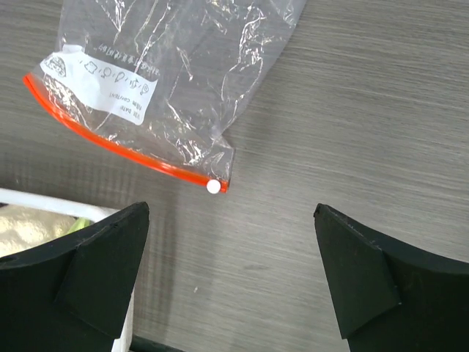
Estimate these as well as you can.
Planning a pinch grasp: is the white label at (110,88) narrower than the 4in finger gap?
yes
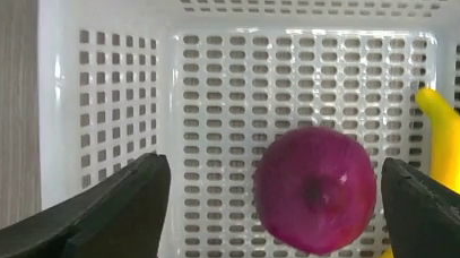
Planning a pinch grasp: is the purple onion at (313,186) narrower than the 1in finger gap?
no
